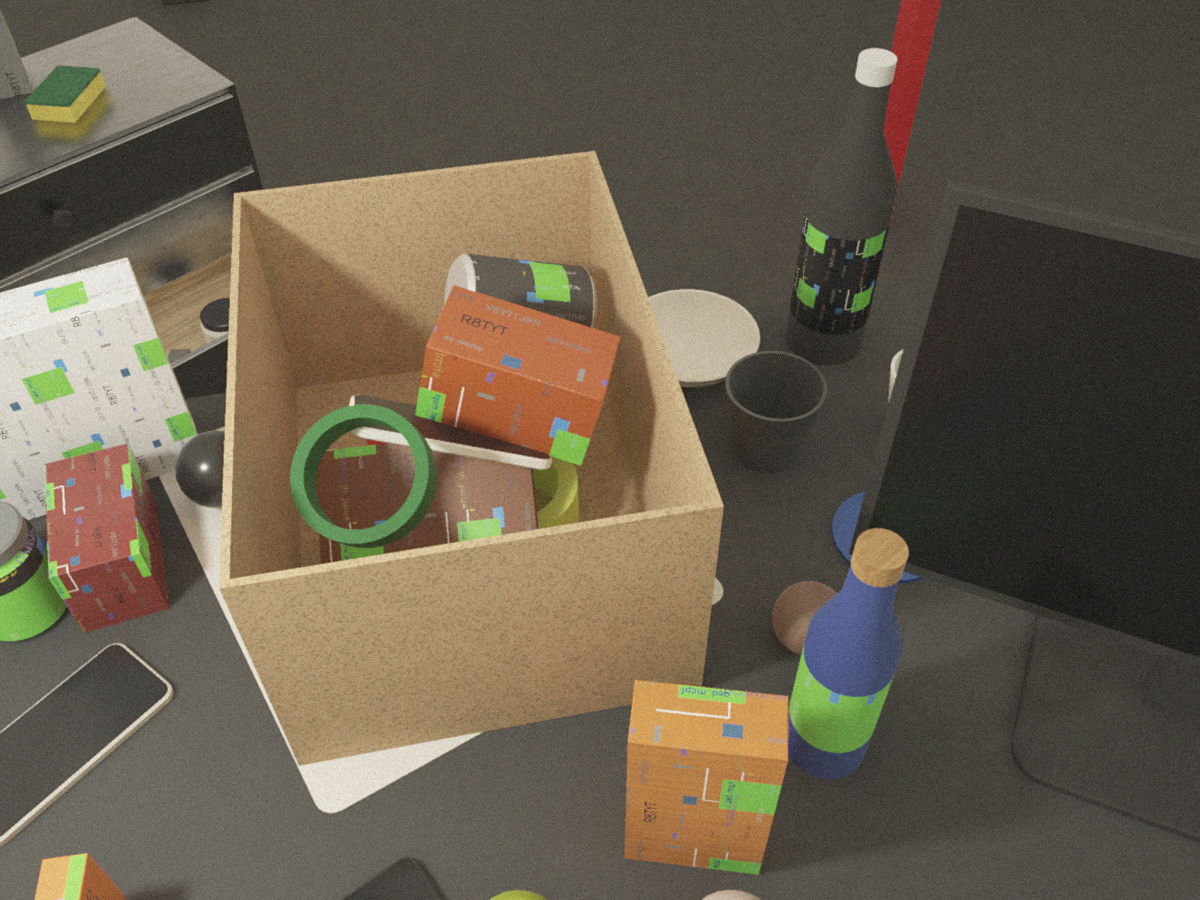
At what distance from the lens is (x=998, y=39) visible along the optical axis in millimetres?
3259

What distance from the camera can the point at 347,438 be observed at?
100.6cm

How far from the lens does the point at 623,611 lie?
731 mm

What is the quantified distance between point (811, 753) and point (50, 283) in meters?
0.683

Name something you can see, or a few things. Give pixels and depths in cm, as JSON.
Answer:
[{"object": "bowl", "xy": [703, 334], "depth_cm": 109.9}]

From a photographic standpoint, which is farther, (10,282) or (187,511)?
(10,282)

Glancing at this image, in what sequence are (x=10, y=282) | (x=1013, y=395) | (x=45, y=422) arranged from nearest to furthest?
(x=1013, y=395) → (x=45, y=422) → (x=10, y=282)

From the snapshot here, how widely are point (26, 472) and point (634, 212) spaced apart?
1.951 m

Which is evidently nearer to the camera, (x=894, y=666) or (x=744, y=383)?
(x=894, y=666)

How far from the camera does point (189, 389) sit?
1763 millimetres

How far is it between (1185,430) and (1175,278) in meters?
0.104

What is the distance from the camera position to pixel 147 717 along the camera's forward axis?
0.815 m

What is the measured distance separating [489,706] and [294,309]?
417 millimetres

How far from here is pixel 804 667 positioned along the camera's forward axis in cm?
71.9

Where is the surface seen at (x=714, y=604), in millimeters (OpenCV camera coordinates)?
(92, 125, 886)

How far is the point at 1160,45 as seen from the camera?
3.229 metres

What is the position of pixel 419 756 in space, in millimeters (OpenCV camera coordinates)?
(-131, 222, 796)

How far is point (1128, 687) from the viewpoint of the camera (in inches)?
32.33
